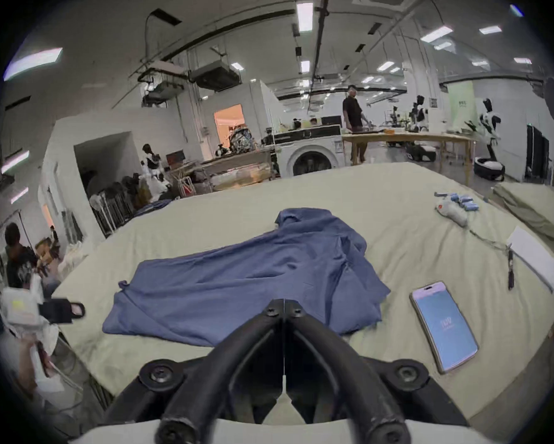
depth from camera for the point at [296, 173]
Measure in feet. I'd estimate 5.2 feet.
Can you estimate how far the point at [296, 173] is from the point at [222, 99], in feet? Looks like 19.8 feet.
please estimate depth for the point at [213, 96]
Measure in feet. I'd estimate 17.6 feet.
